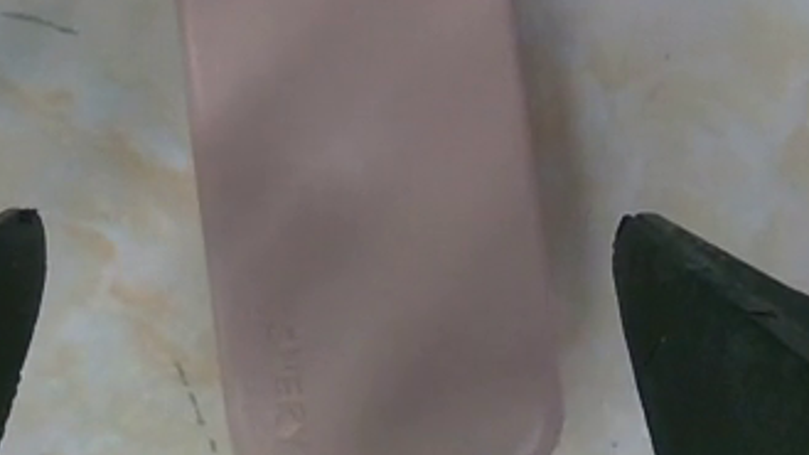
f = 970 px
How much left-right adjustment before the fingers are lined up with the closed case seen at [350, 87]?
Should be 0.3 cm right.

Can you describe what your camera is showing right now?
I'm looking down at a flat, dusty pink object with rounded corners and faint raised lettering, lying on a marbled, pale surface. The tips of my dark gripper fingers are on either side of it, and its top end runs out of the picture.

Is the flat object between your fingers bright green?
No, it's a dusty pink colour.

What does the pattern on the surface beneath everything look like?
It has a marbled look, with cloudy pale grey and cream areas and tan or orange-brown patches.

